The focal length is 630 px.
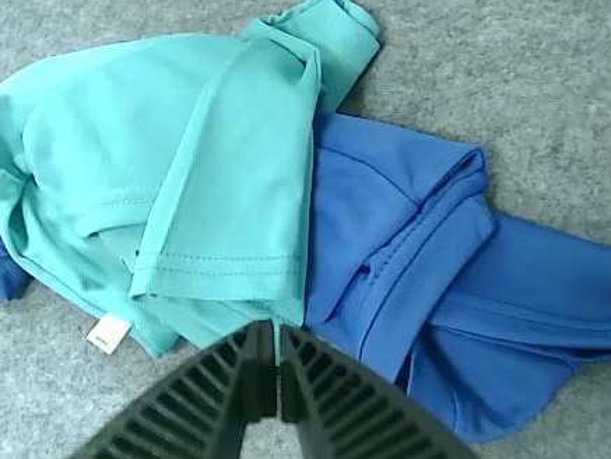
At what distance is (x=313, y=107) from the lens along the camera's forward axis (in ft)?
0.879

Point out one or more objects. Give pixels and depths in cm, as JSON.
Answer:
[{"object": "crumpled blue shirt", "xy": [481, 301], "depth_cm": 24.4}, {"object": "teal shirt", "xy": [147, 163], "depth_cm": 27.6}]

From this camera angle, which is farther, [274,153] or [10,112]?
[10,112]

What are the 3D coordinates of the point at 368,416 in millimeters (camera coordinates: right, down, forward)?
(10, 29, 99)

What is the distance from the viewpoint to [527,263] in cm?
24.6

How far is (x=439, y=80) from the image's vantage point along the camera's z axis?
0.969 feet

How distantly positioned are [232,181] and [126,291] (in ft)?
0.249

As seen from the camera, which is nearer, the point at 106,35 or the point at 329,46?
the point at 329,46

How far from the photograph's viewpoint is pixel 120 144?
280 mm

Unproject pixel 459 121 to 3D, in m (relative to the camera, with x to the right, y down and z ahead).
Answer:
(0.070, -0.049, 0.286)

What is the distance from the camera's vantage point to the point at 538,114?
0.274 m

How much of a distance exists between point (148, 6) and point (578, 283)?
0.934ft

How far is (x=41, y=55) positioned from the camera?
1.301 ft

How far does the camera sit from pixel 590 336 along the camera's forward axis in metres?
0.225

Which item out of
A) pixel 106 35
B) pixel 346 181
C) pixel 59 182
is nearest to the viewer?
pixel 346 181

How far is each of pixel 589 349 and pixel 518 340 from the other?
0.024 m

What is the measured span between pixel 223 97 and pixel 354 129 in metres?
0.059

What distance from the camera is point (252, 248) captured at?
10.17 inches
